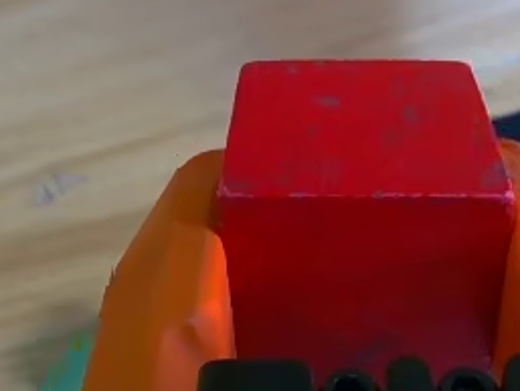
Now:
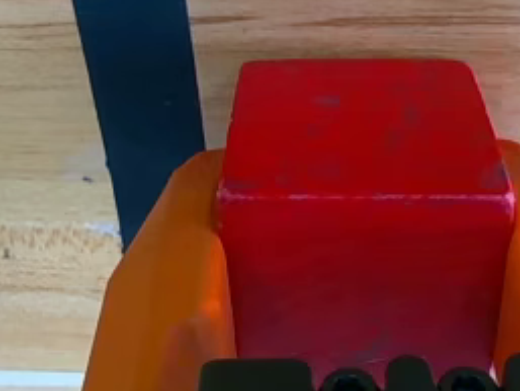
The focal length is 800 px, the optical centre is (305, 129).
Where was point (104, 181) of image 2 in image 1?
hidden
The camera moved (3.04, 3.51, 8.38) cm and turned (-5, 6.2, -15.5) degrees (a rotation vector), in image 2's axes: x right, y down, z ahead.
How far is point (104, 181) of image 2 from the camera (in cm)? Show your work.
Match in image 1: hidden, so can't triangulate
Depth ≈ 15.9 cm
